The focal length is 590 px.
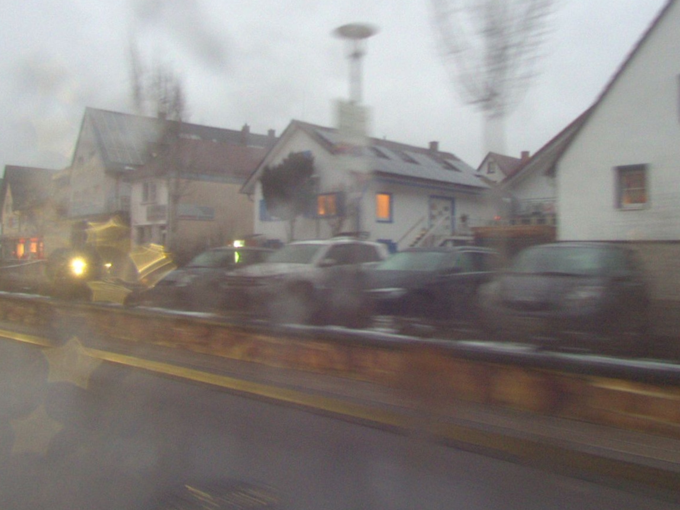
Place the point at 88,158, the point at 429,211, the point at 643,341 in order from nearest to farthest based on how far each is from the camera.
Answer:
the point at 643,341, the point at 429,211, the point at 88,158

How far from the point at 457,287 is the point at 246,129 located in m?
51.5

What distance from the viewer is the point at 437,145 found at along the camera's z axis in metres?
37.3

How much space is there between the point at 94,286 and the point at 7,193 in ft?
253

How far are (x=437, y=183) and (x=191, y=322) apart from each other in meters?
25.0

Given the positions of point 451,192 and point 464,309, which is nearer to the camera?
point 464,309

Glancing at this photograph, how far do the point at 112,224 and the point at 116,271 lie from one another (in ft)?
116

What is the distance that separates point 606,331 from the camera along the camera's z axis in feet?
16.9

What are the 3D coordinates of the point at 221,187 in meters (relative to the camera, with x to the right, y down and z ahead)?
(-8.07, -4.45, 39.65)

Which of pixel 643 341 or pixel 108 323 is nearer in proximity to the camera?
pixel 643 341

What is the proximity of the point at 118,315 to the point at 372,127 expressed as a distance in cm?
468

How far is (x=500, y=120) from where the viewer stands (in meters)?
5.99

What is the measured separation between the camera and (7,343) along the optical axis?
9.73 m

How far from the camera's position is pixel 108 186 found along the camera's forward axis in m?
43.3

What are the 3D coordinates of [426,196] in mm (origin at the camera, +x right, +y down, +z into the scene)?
(4494, -2982, 30935)

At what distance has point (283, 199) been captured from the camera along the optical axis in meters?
27.4

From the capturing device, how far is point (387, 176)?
28249 millimetres

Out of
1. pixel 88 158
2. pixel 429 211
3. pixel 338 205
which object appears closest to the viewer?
pixel 338 205

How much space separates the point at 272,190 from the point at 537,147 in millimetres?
16450

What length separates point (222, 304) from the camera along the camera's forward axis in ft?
27.9

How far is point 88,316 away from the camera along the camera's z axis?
9489mm

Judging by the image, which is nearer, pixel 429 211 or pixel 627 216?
pixel 627 216

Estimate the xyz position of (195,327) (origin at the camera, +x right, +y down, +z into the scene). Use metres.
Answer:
(-1.89, 0.91, 7.65)
